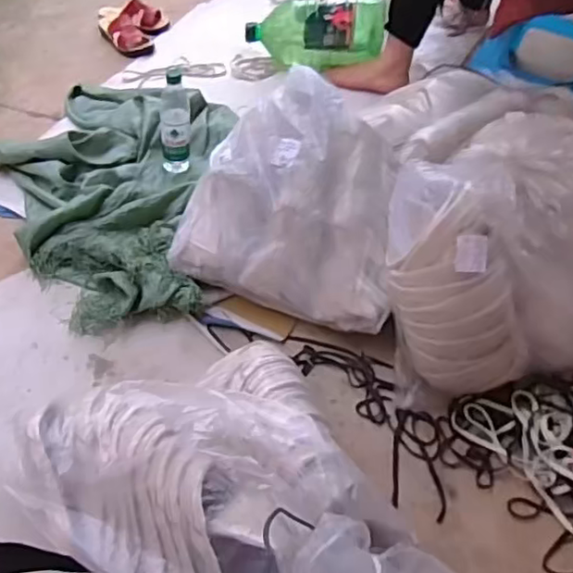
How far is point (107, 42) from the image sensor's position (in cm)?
178.5

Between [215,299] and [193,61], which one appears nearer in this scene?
[215,299]

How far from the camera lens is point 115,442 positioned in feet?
2.50

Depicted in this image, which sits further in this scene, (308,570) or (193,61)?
(193,61)

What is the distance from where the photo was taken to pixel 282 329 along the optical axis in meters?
1.12

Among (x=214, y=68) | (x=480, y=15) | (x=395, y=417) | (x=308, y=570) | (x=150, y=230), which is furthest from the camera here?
(x=480, y=15)

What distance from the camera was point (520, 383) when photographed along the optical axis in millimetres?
1105

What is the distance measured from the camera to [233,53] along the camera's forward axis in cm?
174.6

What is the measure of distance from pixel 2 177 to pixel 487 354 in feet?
3.49

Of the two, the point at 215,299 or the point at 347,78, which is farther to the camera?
the point at 347,78

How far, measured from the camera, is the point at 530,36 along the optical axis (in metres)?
1.86

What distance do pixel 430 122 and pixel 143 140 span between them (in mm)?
603

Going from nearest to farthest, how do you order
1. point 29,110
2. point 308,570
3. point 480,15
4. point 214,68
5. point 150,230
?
point 308,570 → point 150,230 → point 29,110 → point 214,68 → point 480,15

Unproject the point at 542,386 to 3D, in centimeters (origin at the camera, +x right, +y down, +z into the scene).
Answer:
(40.2, 17.1, 109.4)

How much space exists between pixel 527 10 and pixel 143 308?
1.07 meters

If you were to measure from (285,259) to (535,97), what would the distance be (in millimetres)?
680

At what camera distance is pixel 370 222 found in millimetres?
1075

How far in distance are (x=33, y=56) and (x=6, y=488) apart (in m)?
1.45

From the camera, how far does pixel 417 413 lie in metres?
1.03

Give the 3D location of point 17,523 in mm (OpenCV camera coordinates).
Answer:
(-354, 309, 717)

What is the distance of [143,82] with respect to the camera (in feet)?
5.34

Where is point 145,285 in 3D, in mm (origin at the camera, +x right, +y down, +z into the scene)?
(-262, -1, 1065)

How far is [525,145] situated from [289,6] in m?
0.89
